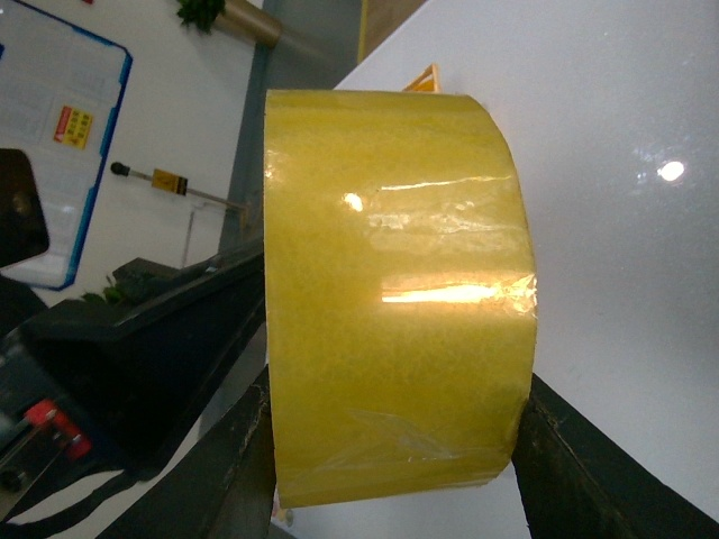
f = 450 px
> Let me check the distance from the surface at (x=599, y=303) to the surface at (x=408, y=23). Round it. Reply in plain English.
The distance of the surface at (x=599, y=303) from the surface at (x=408, y=23) is about 22 in.
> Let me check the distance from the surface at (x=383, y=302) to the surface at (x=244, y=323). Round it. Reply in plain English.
The distance of the surface at (x=383, y=302) from the surface at (x=244, y=323) is about 3 in.
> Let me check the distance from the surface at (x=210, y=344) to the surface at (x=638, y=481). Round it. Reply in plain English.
The distance of the surface at (x=210, y=344) from the surface at (x=638, y=481) is about 4 in.
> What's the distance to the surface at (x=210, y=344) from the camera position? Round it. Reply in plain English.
The surface at (x=210, y=344) appears at a camera distance of 5 in.
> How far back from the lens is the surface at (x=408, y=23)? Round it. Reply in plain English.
In camera coordinates, the surface at (x=408, y=23) has a depth of 27 in.
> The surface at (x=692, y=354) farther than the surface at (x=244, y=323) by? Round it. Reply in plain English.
The surface at (x=692, y=354) is more remote from the camera than the surface at (x=244, y=323) by 6 in.
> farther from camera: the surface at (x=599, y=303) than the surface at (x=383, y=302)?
yes
